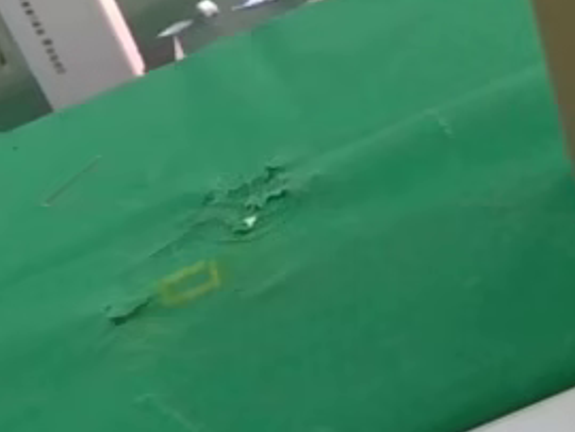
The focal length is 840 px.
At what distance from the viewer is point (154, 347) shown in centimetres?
42.4

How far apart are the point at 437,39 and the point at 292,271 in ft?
0.90

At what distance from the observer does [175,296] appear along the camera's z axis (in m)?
0.46

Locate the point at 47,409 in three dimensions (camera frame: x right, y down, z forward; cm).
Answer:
(-11.8, 9.5, 41.2)

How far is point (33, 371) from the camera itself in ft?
1.46

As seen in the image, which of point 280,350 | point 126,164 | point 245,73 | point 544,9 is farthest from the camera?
point 245,73

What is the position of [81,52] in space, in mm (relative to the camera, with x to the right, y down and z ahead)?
(-588, -469, 2379)

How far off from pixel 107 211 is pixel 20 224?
3.31 inches

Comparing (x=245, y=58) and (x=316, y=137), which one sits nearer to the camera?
(x=316, y=137)

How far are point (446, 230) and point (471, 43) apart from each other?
0.23 metres

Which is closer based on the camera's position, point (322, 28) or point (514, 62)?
point (514, 62)

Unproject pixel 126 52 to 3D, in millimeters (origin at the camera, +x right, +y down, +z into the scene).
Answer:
(-466, -475, 2413)

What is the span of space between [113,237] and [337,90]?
0.655 feet

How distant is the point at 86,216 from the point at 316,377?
0.29 metres

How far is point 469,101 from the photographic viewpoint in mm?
525

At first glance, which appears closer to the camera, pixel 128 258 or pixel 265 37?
pixel 128 258

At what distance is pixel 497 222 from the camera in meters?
0.41

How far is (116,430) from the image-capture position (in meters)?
0.38

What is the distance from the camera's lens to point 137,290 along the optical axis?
478 mm

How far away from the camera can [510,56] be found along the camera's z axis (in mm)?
562

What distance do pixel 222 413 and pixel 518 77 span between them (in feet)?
0.97

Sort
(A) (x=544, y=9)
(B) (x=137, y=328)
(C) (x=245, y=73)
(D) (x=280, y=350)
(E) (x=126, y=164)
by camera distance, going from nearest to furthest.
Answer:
(A) (x=544, y=9), (D) (x=280, y=350), (B) (x=137, y=328), (E) (x=126, y=164), (C) (x=245, y=73)

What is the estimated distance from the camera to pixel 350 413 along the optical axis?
33.7 cm
